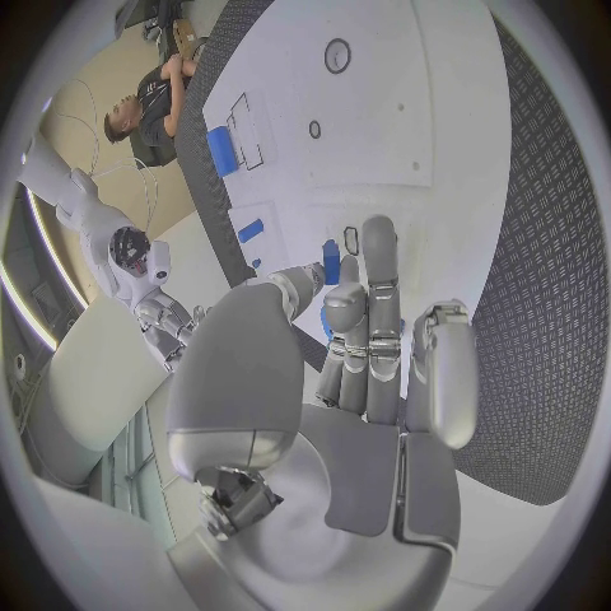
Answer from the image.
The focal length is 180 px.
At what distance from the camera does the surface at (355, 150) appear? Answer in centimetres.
10.2
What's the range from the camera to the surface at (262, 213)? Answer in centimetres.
21.9
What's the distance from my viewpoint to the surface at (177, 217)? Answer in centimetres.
116.8
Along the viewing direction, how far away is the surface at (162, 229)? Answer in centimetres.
109.2
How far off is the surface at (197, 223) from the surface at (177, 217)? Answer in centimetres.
19.4
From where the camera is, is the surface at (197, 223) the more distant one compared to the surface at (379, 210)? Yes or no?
yes
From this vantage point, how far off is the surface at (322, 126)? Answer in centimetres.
10.7
